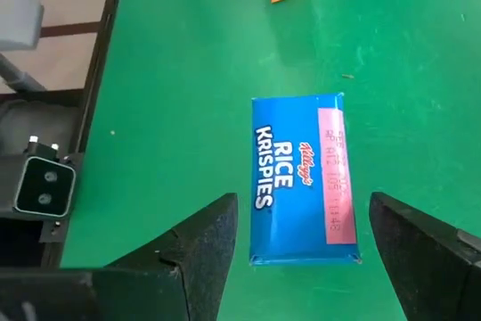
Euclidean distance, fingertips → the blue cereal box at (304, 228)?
0.8 centimeters.
